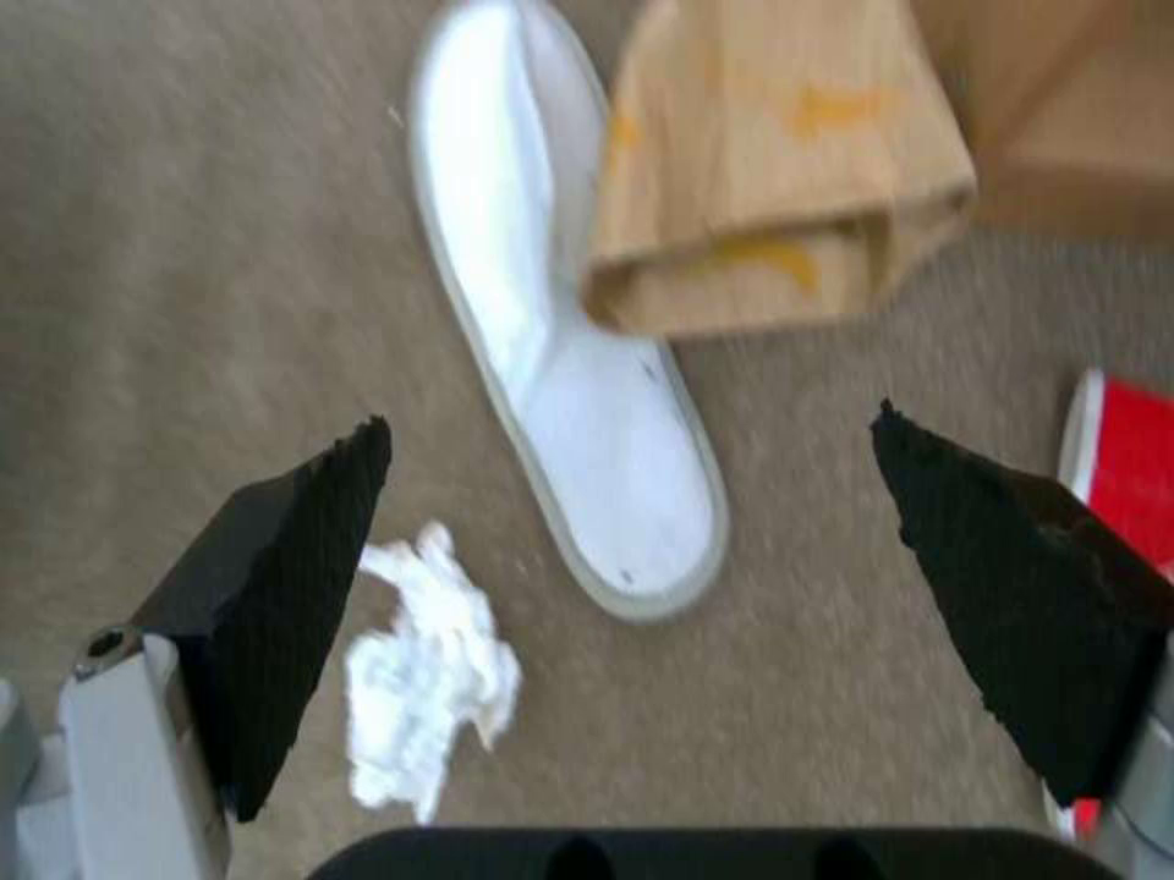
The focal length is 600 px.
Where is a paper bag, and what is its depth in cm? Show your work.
Pixel: (789, 166)
Opposite edges: (603, 167), (971, 167)
Size in the image = 971 - 603 = 368 px
Physical size ≈ 16.3 cm
Distance = focal length * physical size / size in the image = 600 * 16.3 / 368 = 26.6 cm
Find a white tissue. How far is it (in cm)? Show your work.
Pixel: (438, 674)
Opposite edges: (348, 675), (520, 670)
Size in the image = sqrt((520 - 348)^2 + (675 - 670)^2) = 172 px
Physical size ≈ 8.4 cm
Distance = focal length * physical size / size in the image = 600 * 8.4 / 172 = 29.3 cm
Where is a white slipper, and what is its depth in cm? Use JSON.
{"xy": [593, 405], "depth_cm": 30.1}
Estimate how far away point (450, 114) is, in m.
0.320
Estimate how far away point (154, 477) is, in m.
0.314
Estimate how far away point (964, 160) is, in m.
0.262
